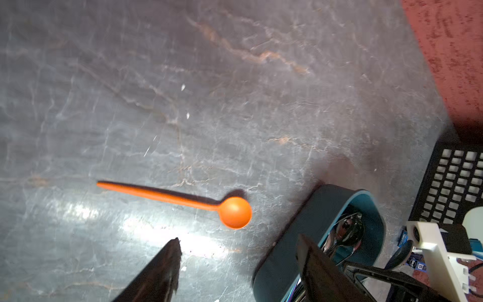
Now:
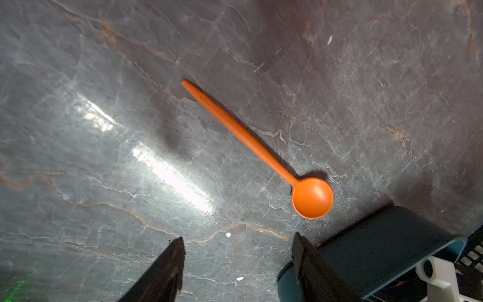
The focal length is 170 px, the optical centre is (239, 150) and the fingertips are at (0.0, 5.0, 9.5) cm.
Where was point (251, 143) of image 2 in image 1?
[166, 197]
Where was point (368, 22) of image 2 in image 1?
[209, 94]
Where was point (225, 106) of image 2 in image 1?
[134, 184]
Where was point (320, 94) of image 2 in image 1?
[201, 145]
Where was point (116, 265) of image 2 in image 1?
out of view
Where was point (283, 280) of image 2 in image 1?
[255, 288]
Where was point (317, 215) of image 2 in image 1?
[244, 224]
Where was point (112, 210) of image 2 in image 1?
[79, 288]
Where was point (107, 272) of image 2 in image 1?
out of view
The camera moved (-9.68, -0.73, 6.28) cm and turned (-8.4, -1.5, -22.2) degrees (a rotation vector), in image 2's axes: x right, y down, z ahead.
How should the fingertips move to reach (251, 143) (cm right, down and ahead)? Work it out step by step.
In image 1: (166, 197)
Lens distortion: small
With the camera's turn undone = (166, 197) rotated by (8.4, 1.5, 22.2) degrees = (165, 142)
Shift in x = 165 - 251 = -86 px
Pixels from centre = 165 - 239 = -74 px
Depth = (focal length * move right - pixels from centre * move ahead) / shift = (170 * (-9.68) - (-74) * 6.28) / (-86) = (-1645.6 - (-464.72)) / (-86) = -1180.88 / (-86) = 13.7 cm
Right of the camera = (x - centre x) * depth / focal length = (251 - 239) * 13.7 / 170 = 1.0 cm
Down from the camera = (y - centre y) * depth / focal length = (143 - 150) * 13.7 / 170 = -0.6 cm
From the fingertips = (right, down, depth) - fingertips = (1.0, -0.6, 13.7) - (0.0, 5.0, 9.5) = (1.0, -5.6, 4.2) cm
Is that point where the fingertips would close? no
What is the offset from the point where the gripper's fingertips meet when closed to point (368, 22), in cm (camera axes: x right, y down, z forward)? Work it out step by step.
In image 1: (209, 94)
Lens distortion: small
With the camera's turn undone = (209, 94) rotated by (8.4, 1.5, 22.2) degrees = (241, 59)
Shift in x = 241 - 368 = -127 px
Pixels from centre = 241 - 239 = 2 px
Depth = (focal length * move right - pixels from centre * move ahead) / shift = (170 * (-9.68) - 2 * 6.28) / (-127) = (-1645.6 - 12.56) / (-127) = -1658.16 / (-127) = 13.1 cm
Right of the camera ≈ 10.0 cm
Down from the camera ≈ -9.2 cm
From the fingertips = (right, down, depth) - fingertips = (10.0, -9.2, 13.1) - (0.0, 5.0, 9.5) = (10.0, -14.2, 3.6) cm
Is that point where the fingertips would close? no
